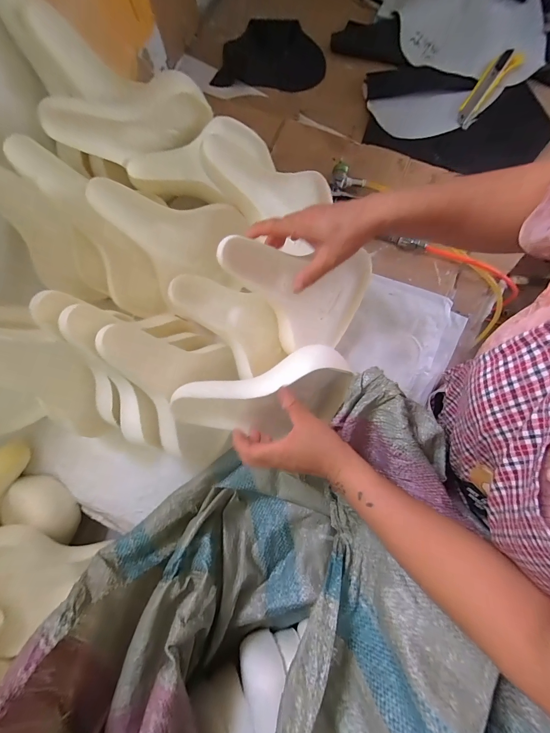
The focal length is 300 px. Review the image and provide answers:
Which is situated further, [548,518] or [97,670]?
[97,670]

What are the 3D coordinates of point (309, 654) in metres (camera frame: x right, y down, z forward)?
(0.039, 0.319, 0.331)

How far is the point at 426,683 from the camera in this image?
29.0 cm

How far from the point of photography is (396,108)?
637 mm

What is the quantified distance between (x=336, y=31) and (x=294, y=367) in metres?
0.761

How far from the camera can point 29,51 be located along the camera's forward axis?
0.407 meters

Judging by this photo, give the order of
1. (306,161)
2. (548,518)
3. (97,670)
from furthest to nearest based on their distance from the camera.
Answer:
(306,161), (97,670), (548,518)

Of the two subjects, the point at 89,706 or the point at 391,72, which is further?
the point at 391,72

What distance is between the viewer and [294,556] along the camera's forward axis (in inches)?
19.55

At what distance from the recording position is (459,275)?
1.880 feet

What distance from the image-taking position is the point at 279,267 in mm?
392

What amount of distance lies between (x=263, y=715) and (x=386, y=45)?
4.012ft

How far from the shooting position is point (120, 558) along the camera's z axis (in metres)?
0.441

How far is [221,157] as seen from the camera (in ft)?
1.361

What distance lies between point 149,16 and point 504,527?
922mm

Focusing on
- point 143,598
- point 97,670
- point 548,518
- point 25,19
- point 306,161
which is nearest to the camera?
point 548,518

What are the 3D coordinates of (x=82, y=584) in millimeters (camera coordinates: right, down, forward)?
(-260, 294, 403)

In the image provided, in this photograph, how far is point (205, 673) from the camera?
48.6 cm

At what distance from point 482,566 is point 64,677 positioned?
56.7 centimetres

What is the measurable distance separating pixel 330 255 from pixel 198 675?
66.2cm

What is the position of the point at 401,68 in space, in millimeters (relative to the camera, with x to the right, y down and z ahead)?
(265, -623, 623)

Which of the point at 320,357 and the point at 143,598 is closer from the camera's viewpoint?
the point at 320,357

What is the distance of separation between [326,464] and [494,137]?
0.727 meters
